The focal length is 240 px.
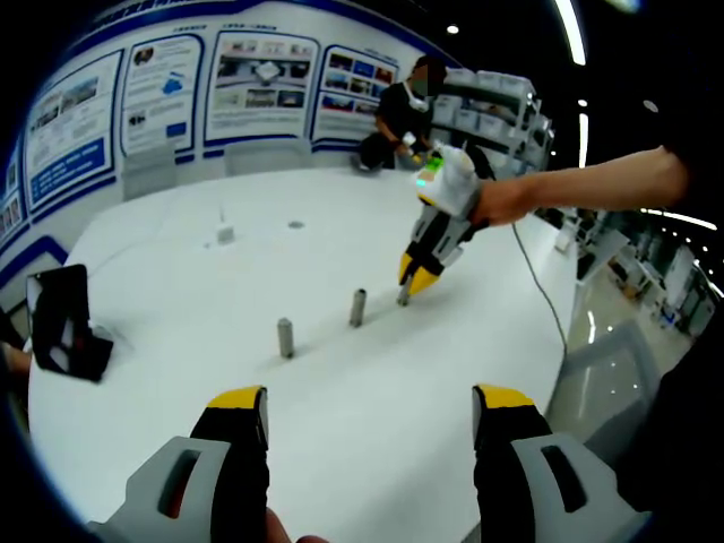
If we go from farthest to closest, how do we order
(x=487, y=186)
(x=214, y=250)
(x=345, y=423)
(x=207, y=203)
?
1. (x=207, y=203)
2. (x=214, y=250)
3. (x=487, y=186)
4. (x=345, y=423)

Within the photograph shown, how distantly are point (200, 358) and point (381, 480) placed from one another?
0.24 metres

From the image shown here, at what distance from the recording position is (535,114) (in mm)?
1717

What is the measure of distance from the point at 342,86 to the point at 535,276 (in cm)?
235.1

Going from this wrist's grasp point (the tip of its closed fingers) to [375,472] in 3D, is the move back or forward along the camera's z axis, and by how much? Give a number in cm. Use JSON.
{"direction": "forward", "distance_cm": 5.2}

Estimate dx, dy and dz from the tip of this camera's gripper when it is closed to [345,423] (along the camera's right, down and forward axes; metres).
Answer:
(-0.024, 0.086, 0.090)

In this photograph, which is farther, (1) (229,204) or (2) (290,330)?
(1) (229,204)

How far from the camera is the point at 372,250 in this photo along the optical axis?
49.2 centimetres

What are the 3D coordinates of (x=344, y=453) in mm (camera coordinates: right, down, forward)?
(-20, 164, 180)

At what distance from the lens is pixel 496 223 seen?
29.5 centimetres

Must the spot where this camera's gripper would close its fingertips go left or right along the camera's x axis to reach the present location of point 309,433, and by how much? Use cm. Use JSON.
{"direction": "left", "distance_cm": 5.8}

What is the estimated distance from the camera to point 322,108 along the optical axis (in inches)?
72.84

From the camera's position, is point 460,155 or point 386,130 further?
point 386,130

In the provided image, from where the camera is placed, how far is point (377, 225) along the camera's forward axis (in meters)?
0.60

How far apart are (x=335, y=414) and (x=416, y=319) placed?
0.614 feet

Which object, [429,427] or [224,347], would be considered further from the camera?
[224,347]

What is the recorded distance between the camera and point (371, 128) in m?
2.33

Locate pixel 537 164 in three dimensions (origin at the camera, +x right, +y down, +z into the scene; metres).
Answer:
(2.300, -1.509, 2.342)

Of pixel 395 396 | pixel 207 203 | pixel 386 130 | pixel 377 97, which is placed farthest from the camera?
pixel 377 97

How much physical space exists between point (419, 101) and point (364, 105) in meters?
1.16

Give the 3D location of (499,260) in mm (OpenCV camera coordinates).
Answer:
(361, -45, 579)

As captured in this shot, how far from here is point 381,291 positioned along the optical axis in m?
0.39

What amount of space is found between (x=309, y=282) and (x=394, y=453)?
27.6 cm

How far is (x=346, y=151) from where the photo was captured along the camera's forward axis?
2.33 meters

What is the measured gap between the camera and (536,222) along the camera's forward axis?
1.19 meters

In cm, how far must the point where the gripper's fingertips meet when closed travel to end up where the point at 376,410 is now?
13.5

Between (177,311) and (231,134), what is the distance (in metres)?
1.94
